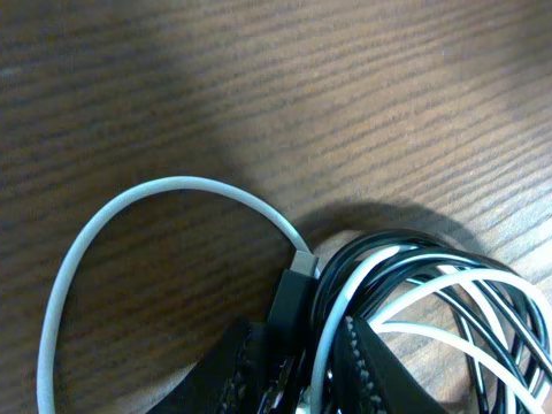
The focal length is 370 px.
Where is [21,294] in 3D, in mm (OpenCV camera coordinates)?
(-56, 19, 85)

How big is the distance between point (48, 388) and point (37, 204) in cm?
4.2

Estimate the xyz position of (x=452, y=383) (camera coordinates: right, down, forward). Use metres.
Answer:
(0.063, 0.063, 0.129)

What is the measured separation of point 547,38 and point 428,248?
0.328 feet

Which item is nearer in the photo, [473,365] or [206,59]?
[206,59]

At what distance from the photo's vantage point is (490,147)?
0.128 meters

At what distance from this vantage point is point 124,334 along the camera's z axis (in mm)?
92

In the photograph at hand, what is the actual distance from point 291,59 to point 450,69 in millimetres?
57

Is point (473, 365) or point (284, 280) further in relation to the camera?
point (473, 365)

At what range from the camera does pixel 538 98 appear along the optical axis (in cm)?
13.5

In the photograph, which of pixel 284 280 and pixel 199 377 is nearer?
pixel 199 377

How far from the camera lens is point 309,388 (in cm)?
9.5

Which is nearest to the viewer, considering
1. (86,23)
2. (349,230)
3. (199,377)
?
(199,377)

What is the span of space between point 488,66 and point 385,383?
0.116m

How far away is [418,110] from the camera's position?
0.117 metres

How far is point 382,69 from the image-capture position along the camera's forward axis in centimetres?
11.1

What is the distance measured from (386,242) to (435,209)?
0.027 m

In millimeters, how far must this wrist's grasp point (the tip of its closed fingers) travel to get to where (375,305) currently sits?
24

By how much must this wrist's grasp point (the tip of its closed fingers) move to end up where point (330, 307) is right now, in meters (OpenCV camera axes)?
(0.009, -0.007, 0.003)

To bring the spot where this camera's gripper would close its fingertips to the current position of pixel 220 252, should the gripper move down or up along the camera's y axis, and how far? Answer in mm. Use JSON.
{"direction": "up", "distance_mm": 22}

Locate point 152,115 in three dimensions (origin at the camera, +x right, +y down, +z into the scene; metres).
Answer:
(-0.029, -0.022, 0.091)

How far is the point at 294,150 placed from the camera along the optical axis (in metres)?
0.104

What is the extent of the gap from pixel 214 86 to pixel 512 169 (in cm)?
11.1

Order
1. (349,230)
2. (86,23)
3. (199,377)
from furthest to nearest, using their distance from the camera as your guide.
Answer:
1. (349,230)
2. (86,23)
3. (199,377)

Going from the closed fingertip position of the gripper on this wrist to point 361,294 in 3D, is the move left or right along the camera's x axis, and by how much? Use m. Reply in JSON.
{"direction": "right", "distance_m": 0.019}

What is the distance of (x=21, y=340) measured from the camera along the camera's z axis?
85mm

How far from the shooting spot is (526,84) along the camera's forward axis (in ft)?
0.433
